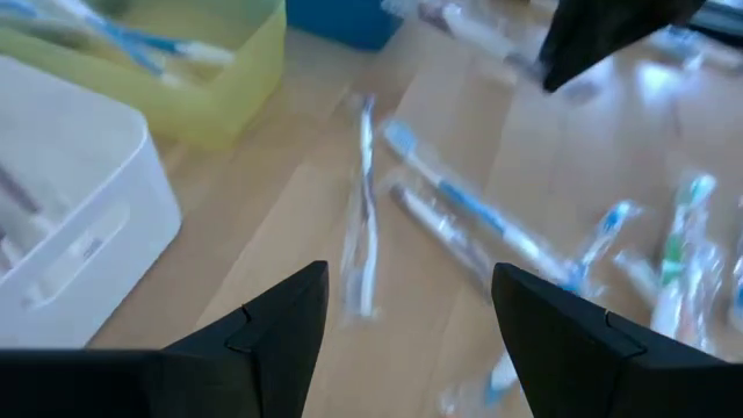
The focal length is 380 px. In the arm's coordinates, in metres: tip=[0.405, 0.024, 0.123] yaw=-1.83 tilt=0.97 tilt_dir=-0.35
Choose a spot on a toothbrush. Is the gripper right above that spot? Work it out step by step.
Toothbrush: at (398, 132)
Spot straight below the gripper: (366, 374)
Gap right in the image ≈ 0.023 m
Gap up in the image ≈ 0.186 m
Image right, in the arm's axes = (cos(yaw), sin(yaw)) = (cos(-1.83), sin(-1.83)) = (-0.256, -0.967)
Image up, in the arm's axes = (-sin(yaw), cos(yaw)) = (0.967, -0.256)
Move = gap right × image right + gap up × image up = 0.023 × (-0.256, -0.967) + 0.186 × (0.967, -0.256) = (0.174, -0.070) m
New position = tip + move = (0.405, 0.024) + (0.174, -0.070) = (0.579, -0.046) m
Distance to move = √(0.174² + (-0.070)²) = 0.188 m
Lined up (within 0.02 m)? 0.188 ≥ 0.02, so no
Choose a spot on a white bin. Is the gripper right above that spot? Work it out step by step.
White bin: at (78, 155)
Spot straight below the gripper: (366, 374)
Gap right in the image ≈ -0.197 m
Gap up in the image ≈ 0.127 m
Image right, in the arm's axes = (cos(yaw), sin(yaw)) = (cos(-1.83), sin(-1.83)) = (-0.256, -0.967)
Image up, in the arm's axes = (-sin(yaw), cos(yaw)) = (0.967, -0.256)
Move = gap right × image right + gap up × image up = -0.197 × (-0.256, -0.967) + 0.127 × (0.967, -0.256) = (0.173, 0.158) m
New position = tip + move = (0.405, 0.024) + (0.173, 0.158) = (0.578, 0.182) m
Distance to move = √(0.173² + 0.158²) = 0.234 m
Lined up (within 0.02 m)? 0.234 ≥ 0.02, so no
